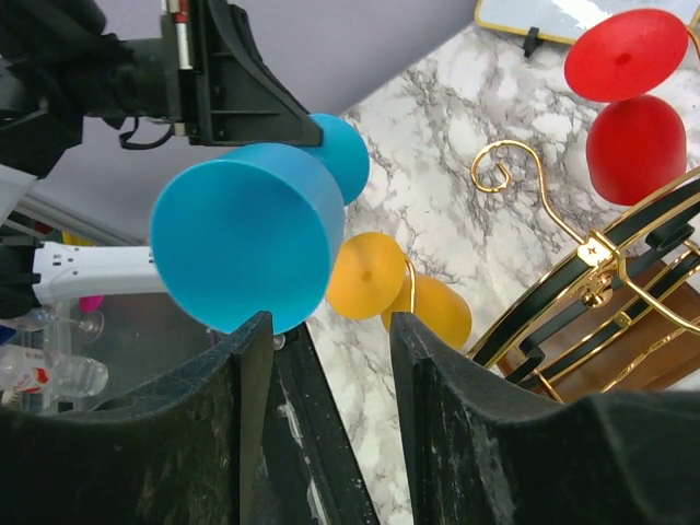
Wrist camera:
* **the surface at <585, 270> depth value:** 0.243 m
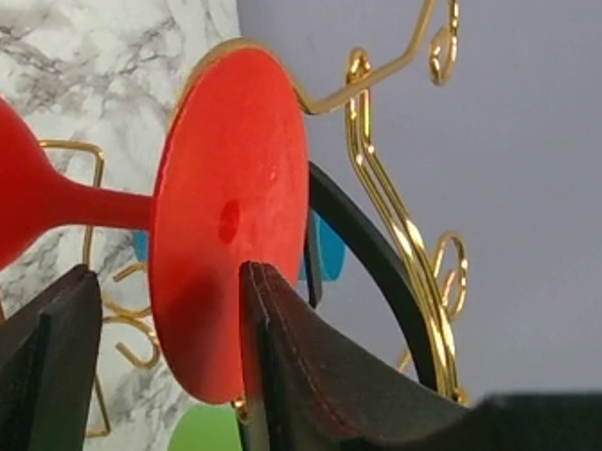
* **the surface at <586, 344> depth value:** 0.848 m
